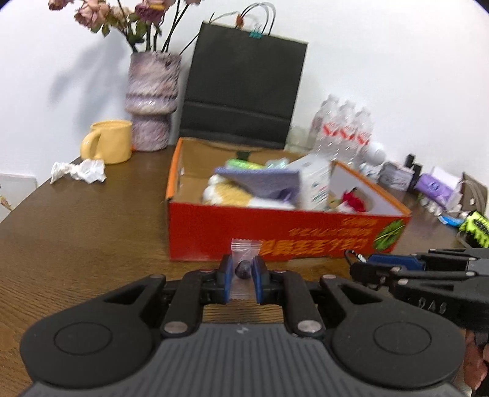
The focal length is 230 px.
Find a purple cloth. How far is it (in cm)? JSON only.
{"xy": [263, 180], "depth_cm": 24.6}
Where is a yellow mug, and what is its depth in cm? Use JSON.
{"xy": [110, 143], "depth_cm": 38.5}
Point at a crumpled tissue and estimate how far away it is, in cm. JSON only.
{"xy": [79, 171], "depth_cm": 32.0}
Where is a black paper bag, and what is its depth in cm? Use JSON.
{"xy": [244, 89], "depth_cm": 46.6}
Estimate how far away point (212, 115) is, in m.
0.483
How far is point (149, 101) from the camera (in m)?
0.438
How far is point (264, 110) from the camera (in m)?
0.491
